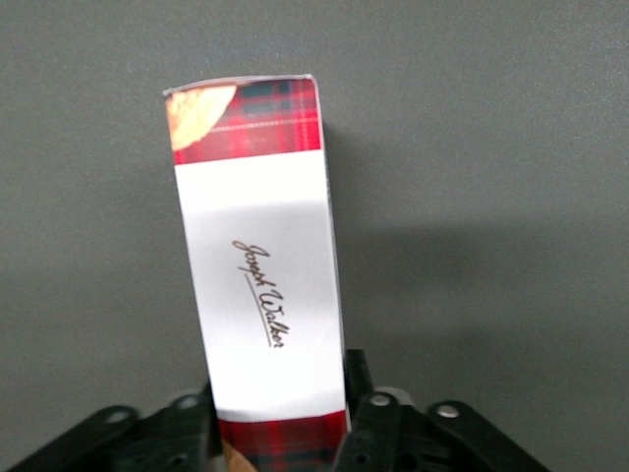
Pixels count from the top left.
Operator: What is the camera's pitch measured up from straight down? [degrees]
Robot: 8
